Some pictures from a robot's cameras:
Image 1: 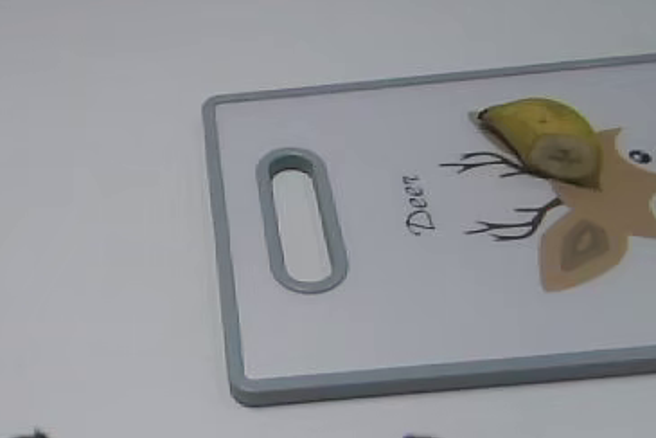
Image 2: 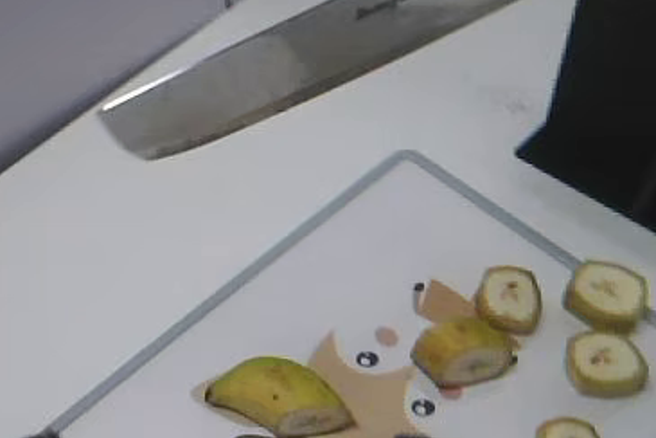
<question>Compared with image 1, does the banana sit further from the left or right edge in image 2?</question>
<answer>right</answer>
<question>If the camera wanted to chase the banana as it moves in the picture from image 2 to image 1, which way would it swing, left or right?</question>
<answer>right</answer>
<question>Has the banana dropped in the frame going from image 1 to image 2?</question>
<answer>yes</answer>
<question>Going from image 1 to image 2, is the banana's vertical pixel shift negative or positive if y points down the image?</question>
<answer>positive</answer>
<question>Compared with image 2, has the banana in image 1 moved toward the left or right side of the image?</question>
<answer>right</answer>
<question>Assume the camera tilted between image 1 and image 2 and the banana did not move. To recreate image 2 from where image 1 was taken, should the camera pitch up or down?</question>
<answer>up</answer>
